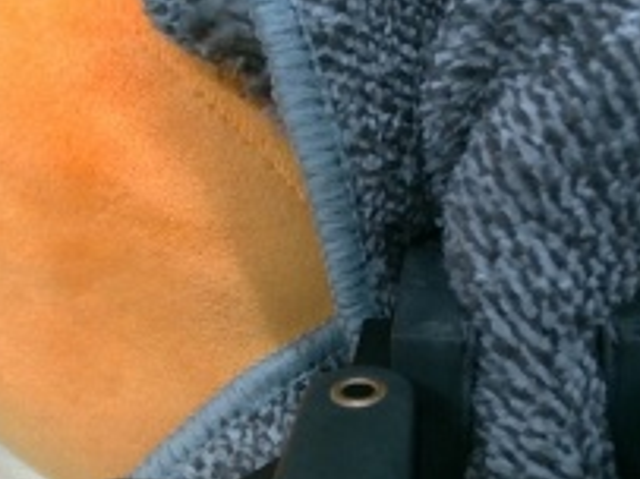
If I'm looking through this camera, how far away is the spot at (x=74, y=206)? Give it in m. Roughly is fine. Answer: About 0.11 m
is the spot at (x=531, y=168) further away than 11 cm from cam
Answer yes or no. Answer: No
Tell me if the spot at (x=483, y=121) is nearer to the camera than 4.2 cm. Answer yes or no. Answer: No
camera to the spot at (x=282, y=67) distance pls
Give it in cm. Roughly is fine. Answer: About 8 cm
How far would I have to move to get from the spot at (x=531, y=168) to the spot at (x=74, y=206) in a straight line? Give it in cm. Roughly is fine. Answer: About 7 cm
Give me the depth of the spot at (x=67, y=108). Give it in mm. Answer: About 117 mm
